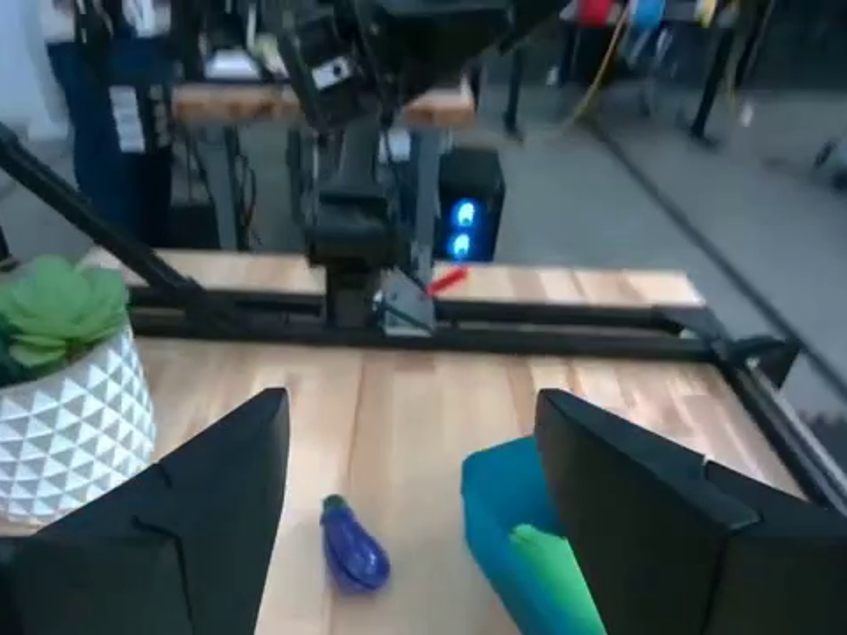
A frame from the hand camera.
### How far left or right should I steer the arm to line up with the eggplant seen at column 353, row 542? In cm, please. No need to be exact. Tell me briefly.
2 centimetres to the left.

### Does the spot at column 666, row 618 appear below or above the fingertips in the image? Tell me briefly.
The spot at column 666, row 618 appears below the fingertips in the image.

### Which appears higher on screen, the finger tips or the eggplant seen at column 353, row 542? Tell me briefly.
In the image, the finger tips appear higher than the eggplant seen at column 353, row 542.

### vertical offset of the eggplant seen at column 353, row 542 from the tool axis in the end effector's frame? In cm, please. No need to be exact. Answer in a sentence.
Go 21 centimetres down.

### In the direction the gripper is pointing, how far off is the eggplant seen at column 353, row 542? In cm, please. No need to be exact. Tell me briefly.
Something like 19 centimetres.

